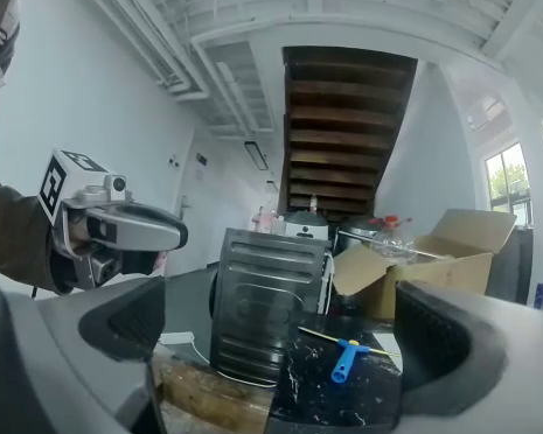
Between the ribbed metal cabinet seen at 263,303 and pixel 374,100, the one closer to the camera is the ribbed metal cabinet seen at 263,303.
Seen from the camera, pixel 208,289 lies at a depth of 6.9 feet.
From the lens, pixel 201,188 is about 8.5 feet away.
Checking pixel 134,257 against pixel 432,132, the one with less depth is pixel 134,257.
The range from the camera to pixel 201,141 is 7.8 feet.
